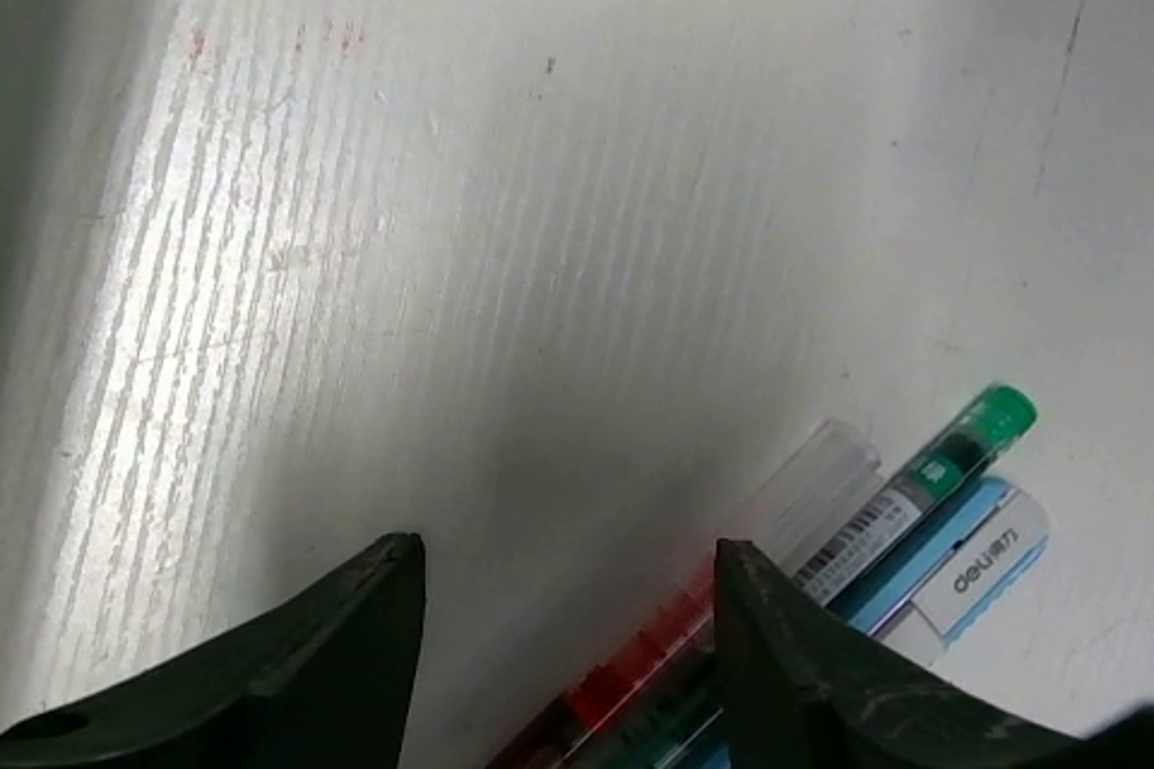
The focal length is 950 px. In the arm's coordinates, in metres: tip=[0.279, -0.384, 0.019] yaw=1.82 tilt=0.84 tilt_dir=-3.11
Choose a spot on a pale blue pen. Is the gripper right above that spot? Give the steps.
Pale blue pen: pixel (977, 565)
Where the gripper would land: (555, 551)
Offset right in the picture ≈ 0.074 m
Offset up in the picture ≈ -0.004 m
Picture right, in the arm's axes = (cos(yaw), sin(yaw)) = (cos(1.82), sin(1.82)) = (-0.247, 0.969)
Picture up, in the arm's axes = (-sin(yaw), cos(yaw)) = (-0.969, -0.247)
Move = offset right × picture right + offset up × picture up = 0.074 × (-0.247, 0.969) + (-0.004) × (-0.969, -0.247) = (-0.014, 0.073) m
Goal = tip + move = (0.279, -0.384) + (-0.014, 0.073) = (0.265, -0.311) m
Distance to move = √((-0.014)² + 0.073²) = 0.074 m
Lined up (within 0.02 m)? 0.074 ≥ 0.02, so no
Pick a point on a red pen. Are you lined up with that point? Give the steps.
Red pen: pixel (628, 686)
Where the gripper would land: (555, 551)
Offset right in the picture ≈ 0.012 m
Offset up in the picture ≈ -0.023 m
Picture right, in the arm's axes = (cos(yaw), sin(yaw)) = (cos(1.82), sin(1.82)) = (-0.247, 0.969)
Picture up, in the arm's axes = (-sin(yaw), cos(yaw)) = (-0.969, -0.247)
Move = offset right × picture right + offset up × picture up = 0.012 × (-0.247, 0.969) + (-0.023) × (-0.969, -0.247) = (0.019, 0.017) m
Goal = tip + move = (0.279, -0.384) + (0.019, 0.017) = (0.298, -0.367) m
Distance to move = √(0.019² + 0.017²) = 0.025 m
Lined up (within 0.02 m)? 0.025 ≥ 0.02, so no
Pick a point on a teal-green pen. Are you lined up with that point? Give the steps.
Teal-green pen: pixel (977, 433)
Where the gripper would land: (555, 551)
Offset right in the picture ≈ 0.075 m
Offset up in the picture ≈ 0.019 m
Picture right, in the arm's axes = (cos(yaw), sin(yaw)) = (cos(1.82), sin(1.82)) = (-0.247, 0.969)
Picture up, in the arm's axes = (-sin(yaw), cos(yaw)) = (-0.969, -0.247)
Move = offset right × picture right + offset up × picture up = 0.075 × (-0.247, 0.969) + 0.019 × (-0.969, -0.247) = (-0.037, 0.068) m
Goal = tip + move = (0.279, -0.384) + (-0.037, 0.068) = (0.242, -0.316) m
Distance to move = √((-0.037)² + 0.068²) = 0.077 m
Lined up (within 0.02 m)? 0.077 ≥ 0.02, so no
